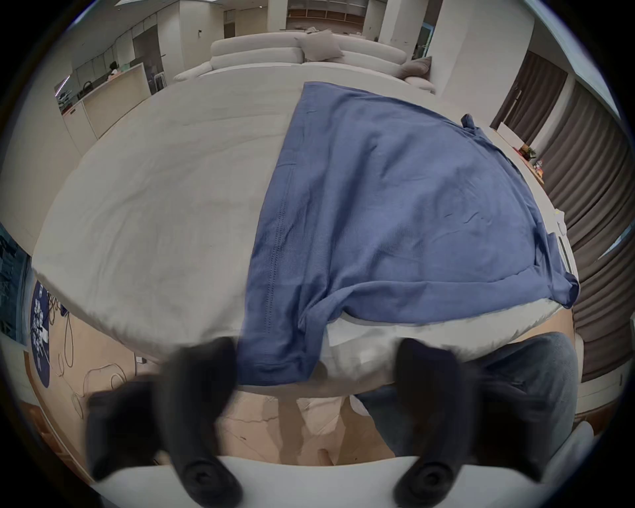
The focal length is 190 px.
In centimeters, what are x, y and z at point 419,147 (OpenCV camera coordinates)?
(16.1, -17.0, 23.8)

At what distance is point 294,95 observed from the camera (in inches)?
11.15

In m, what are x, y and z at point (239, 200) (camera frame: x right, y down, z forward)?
(-0.074, -0.052, 0.164)

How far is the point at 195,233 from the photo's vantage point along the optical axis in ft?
0.483

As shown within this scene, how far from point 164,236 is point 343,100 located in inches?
14.95

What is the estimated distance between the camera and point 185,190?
15.8 cm

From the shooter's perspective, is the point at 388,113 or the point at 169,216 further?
the point at 388,113

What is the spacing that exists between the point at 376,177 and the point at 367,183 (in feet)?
0.058

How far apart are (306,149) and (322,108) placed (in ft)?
0.452

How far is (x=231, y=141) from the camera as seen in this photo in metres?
0.193

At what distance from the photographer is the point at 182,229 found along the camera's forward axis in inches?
5.72

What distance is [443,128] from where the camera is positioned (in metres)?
0.318

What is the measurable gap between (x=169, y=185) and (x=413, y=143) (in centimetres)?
34.5

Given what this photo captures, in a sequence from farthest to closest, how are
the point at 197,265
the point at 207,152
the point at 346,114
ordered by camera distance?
the point at 346,114 → the point at 207,152 → the point at 197,265

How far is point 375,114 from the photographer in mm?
271

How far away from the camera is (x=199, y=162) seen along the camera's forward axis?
17.5 centimetres

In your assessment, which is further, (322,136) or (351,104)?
(351,104)

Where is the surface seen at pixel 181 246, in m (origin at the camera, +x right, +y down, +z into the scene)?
(-0.123, -0.007, 0.141)

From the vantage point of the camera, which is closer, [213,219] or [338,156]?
[213,219]

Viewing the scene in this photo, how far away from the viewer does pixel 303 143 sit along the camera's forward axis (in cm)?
20.4

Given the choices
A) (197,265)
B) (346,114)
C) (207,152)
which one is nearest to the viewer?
(197,265)

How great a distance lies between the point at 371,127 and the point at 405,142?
5.8 centimetres

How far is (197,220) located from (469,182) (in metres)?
0.375
